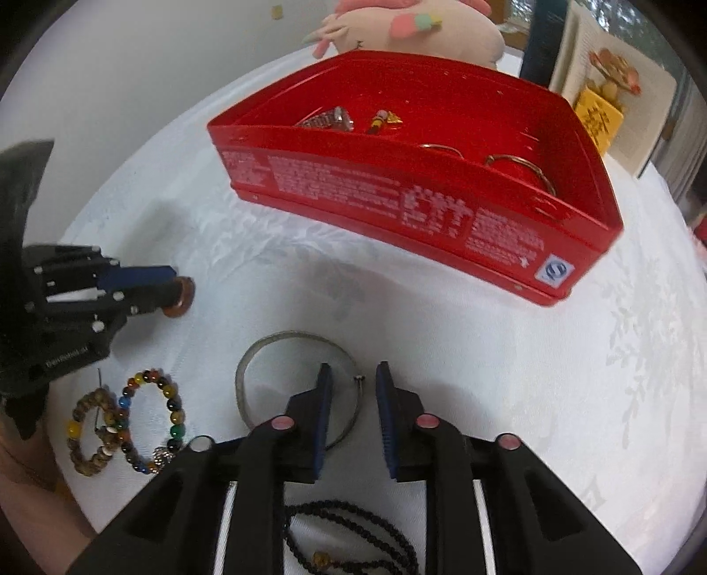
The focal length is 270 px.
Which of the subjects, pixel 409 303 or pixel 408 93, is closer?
pixel 409 303

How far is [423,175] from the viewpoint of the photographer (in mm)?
105

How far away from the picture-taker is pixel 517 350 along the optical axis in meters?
0.12

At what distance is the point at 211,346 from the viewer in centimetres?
13.7

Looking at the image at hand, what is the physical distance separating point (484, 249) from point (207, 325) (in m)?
0.16

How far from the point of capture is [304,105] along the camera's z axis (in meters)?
0.21

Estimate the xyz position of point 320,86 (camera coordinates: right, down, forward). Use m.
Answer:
(-0.033, -0.222, 0.213)

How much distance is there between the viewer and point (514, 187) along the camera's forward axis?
8.6 cm

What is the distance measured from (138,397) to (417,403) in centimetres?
16.4

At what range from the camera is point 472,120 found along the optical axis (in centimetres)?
23.2

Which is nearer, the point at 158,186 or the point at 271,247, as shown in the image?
the point at 271,247

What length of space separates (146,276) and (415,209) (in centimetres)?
15.9

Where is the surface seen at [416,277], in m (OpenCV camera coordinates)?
(0.035, -0.013, 0.146)

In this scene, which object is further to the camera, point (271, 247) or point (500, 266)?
point (271, 247)

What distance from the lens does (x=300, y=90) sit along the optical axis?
19.5 centimetres

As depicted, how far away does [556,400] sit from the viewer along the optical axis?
105 mm

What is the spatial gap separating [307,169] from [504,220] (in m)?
0.10

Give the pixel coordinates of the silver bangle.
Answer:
[296, 389]
